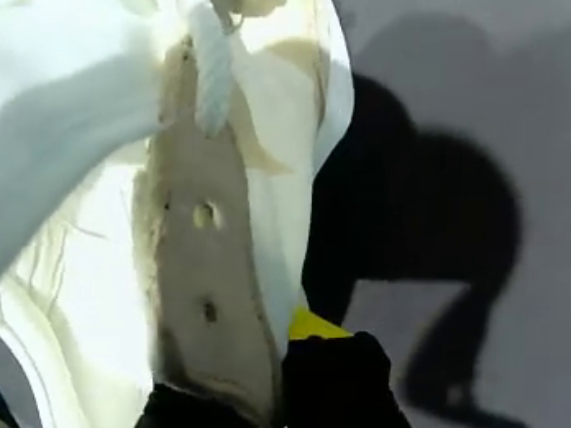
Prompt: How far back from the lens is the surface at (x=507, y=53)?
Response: approximately 12.1 cm

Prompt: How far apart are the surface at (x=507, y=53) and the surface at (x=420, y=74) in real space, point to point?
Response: approximately 4.6 cm

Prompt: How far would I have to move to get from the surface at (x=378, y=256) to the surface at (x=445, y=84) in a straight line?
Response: approximately 8.2 cm

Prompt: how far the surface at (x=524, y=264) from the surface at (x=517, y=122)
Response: approximately 6.7 cm

